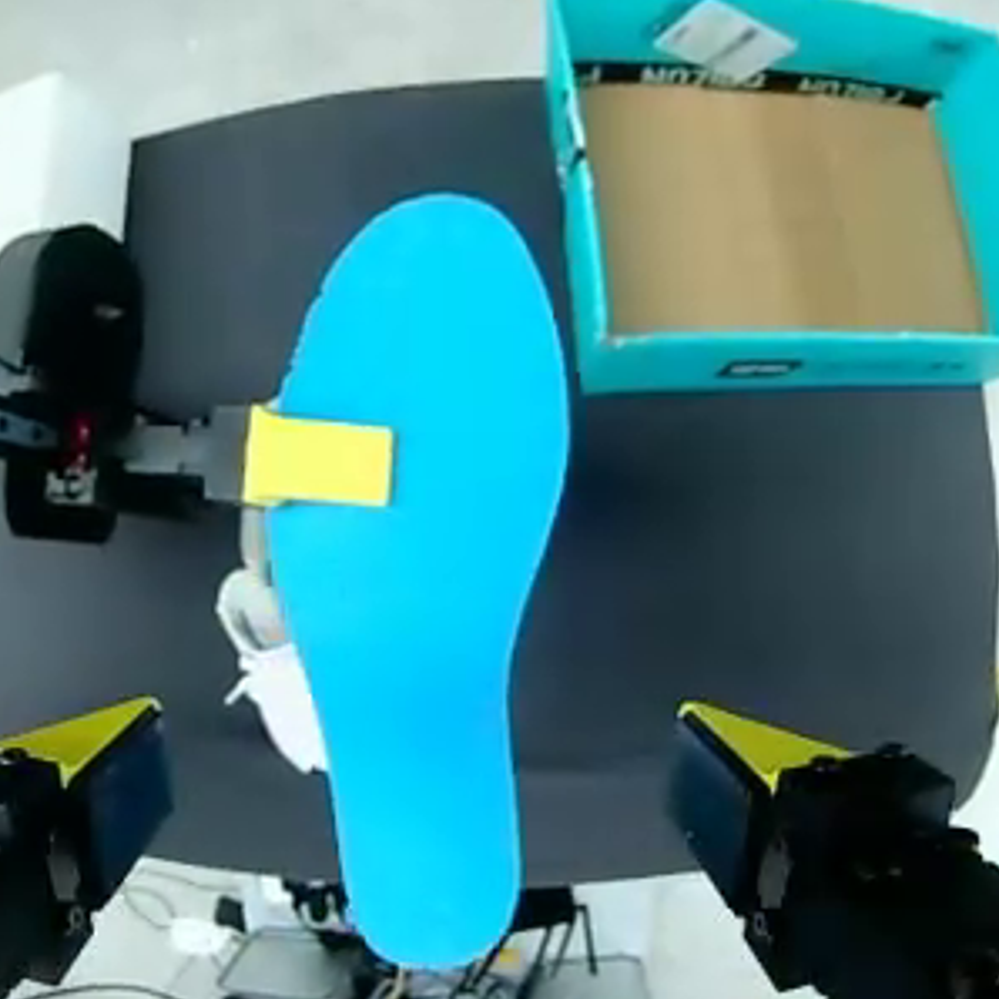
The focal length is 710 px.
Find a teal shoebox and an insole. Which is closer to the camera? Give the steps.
Teal shoebox: pixel (809, 186), depth ≈ 52.5 cm
Insole: pixel (430, 343), depth ≈ 21.0 cm
Comparison: 21.0 < 52.5
Closer: insole
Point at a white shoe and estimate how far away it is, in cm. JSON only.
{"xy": [273, 682], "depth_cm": 49.3}
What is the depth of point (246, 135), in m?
0.610
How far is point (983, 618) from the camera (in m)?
0.479
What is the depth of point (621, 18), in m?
0.455
